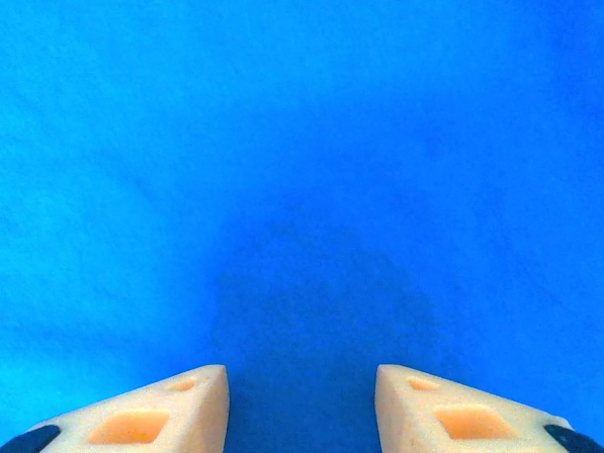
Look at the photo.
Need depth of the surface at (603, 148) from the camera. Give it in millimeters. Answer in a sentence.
It's 90 mm away.
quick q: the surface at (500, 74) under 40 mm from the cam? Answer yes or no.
No
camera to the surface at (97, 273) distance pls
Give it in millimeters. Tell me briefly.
Depth: 95 mm.
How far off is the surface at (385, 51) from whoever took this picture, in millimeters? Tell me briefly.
Somewhere near 90 mm.
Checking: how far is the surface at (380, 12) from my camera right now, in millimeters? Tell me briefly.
Depth: 89 mm.
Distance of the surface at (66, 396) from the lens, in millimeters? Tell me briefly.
About 98 mm.
